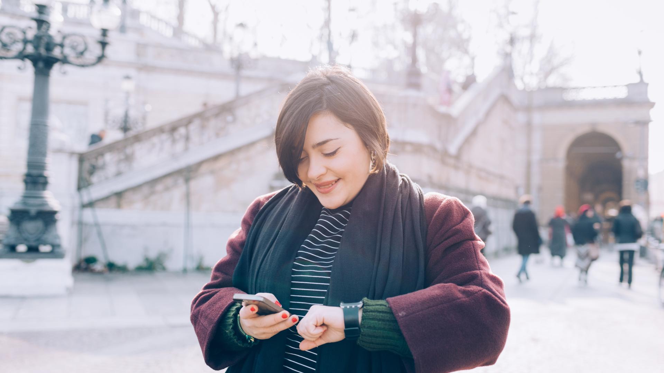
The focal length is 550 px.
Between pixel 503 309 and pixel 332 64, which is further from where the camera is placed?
pixel 332 64

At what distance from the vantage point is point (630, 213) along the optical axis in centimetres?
1316

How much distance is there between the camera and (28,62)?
19.9 m

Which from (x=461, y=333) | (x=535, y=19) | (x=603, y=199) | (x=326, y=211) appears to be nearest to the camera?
(x=461, y=333)

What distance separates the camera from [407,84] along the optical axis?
14.5 meters

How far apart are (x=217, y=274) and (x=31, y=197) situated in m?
7.74

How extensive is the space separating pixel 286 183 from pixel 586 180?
39.5 meters

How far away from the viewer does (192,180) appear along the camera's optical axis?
38.5 ft

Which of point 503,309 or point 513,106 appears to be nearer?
point 503,309

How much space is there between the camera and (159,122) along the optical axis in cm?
2331

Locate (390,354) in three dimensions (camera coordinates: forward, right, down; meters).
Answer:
(1.76, 0.19, 0.54)

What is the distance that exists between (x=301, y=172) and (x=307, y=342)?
621 mm

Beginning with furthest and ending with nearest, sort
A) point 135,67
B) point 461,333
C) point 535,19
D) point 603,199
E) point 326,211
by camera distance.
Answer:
point 603,199 → point 535,19 → point 135,67 → point 326,211 → point 461,333

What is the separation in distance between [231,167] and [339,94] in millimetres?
10367

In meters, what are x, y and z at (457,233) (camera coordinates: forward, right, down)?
(1.81, 0.42, 0.16)

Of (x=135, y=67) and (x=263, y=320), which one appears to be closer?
(x=263, y=320)

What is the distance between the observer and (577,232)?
12.9 m

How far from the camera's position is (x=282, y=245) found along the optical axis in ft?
6.47

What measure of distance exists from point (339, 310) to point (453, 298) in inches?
13.9

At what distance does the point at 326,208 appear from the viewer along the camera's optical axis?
6.95ft

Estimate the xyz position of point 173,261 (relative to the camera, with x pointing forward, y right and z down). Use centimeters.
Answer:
(1146, -334, 158)

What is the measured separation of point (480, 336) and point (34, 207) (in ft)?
28.1

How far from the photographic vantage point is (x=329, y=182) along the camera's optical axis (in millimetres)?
1957
